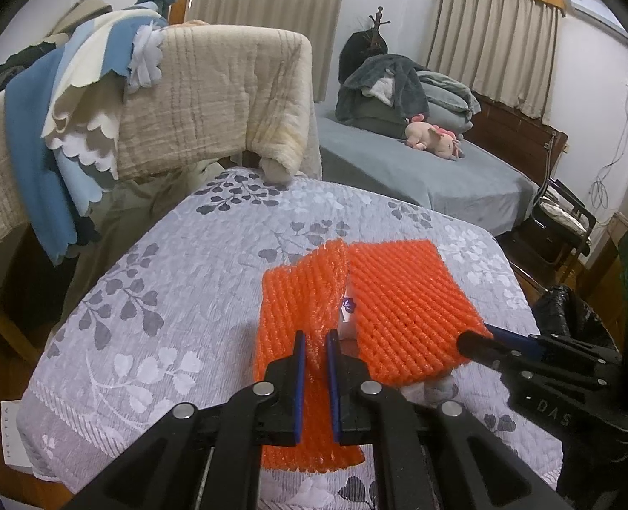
how far is it the pink plush toy at column 435, row 135 to the grey floral cloth at column 179, row 287
Report lengths in cm.
about 131 cm
Are the camera and the pink plush toy at column 435, row 135 separated by more than 200 cm?
nope
What is the depth value of the grey bed at column 422, row 176, in cm?
about 76 cm
What's the depth to the grey floral cloth at column 179, row 287, in cm?
about 25 cm
Which object lies further away from the lens, the point at column 263, row 257 or the point at column 282, row 220?
the point at column 282, row 220
Distance of the point at column 131, row 434 from the lens, in cm?
about 12 cm
